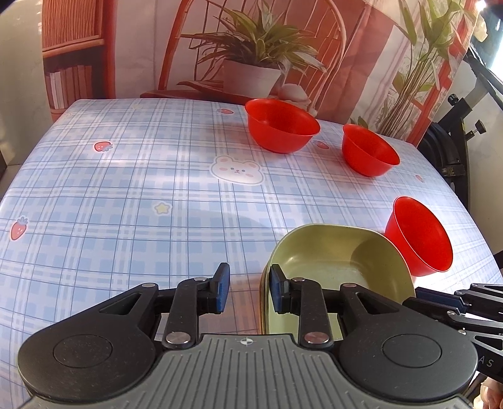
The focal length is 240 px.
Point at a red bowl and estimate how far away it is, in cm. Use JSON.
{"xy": [285, 118], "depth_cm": 36.9}
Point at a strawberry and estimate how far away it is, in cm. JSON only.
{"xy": [100, 147], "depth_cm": 27.3}
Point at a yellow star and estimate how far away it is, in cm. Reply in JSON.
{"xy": [161, 209], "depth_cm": 23.2}
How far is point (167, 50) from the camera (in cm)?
40.3
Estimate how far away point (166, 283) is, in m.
0.183
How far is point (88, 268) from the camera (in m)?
0.169
